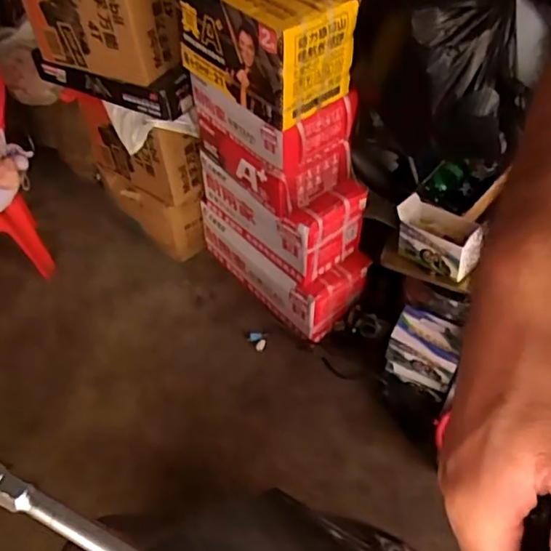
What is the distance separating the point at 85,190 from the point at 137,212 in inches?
19.37

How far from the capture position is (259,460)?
1.41 m

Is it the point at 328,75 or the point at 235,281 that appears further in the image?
the point at 235,281

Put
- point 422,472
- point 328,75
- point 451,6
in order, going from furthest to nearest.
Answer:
1. point 422,472
2. point 328,75
3. point 451,6

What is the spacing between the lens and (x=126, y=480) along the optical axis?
1388 mm

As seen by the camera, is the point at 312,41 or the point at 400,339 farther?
the point at 400,339

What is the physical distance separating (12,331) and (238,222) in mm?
749

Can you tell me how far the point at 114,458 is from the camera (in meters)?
1.40

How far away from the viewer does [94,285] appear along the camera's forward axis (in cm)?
175.8

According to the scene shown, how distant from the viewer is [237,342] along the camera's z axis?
160.7cm

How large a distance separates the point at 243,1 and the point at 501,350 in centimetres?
100.0

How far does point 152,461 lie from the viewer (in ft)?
4.61

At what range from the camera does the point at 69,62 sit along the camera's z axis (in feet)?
4.88

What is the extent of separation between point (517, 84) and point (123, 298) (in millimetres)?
1230

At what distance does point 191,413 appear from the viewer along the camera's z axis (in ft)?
4.75

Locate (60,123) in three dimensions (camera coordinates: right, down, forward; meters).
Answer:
(-0.730, -0.515, 1.940)

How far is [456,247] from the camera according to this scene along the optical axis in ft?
4.17

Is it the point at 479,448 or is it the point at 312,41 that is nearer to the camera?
the point at 479,448

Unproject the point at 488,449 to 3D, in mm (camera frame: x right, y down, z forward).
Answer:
(76, 62, 203)

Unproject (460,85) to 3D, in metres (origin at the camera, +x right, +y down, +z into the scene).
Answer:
(0.346, -0.355, 1.067)

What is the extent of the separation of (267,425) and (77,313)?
0.70 m

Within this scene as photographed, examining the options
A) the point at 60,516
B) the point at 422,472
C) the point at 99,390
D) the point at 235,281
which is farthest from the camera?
the point at 235,281
